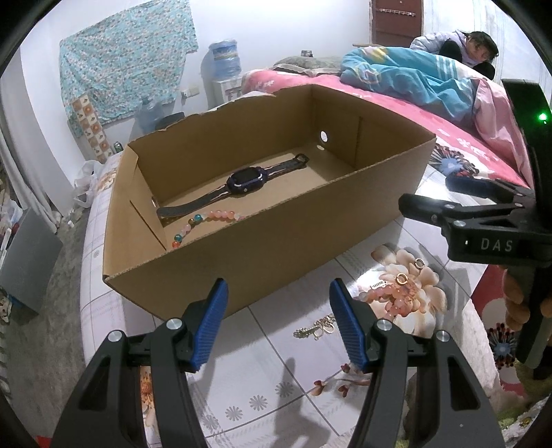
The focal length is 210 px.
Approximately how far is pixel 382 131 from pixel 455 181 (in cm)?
11.0

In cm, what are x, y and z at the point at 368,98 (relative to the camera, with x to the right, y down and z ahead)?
(26.2, -38.4, 47.4)

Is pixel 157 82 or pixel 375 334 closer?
pixel 375 334

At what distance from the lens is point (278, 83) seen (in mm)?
603

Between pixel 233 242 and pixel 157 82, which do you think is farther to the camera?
pixel 157 82

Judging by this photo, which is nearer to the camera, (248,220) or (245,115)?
(248,220)

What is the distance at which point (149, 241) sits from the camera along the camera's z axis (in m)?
0.188

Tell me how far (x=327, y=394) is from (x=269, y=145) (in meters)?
0.342

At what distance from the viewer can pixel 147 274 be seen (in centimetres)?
9.9

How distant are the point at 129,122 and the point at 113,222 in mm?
2071

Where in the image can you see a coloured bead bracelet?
(204, 222)

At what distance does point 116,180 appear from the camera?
0.155m

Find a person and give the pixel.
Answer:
(473, 45)

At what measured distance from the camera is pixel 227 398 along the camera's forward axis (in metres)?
0.138

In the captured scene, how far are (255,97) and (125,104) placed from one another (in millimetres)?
1960

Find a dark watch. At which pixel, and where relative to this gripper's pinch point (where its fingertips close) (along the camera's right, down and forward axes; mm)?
(247, 181), offset (-40, -105, 153)

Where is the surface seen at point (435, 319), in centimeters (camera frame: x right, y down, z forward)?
(16.2, 8.8, 15.8)

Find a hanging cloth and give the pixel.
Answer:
(124, 59)

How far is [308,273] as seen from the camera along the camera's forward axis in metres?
0.209

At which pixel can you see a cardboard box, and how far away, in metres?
(262,255), 0.139 metres

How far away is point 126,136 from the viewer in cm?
149.0

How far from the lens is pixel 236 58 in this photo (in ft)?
4.610
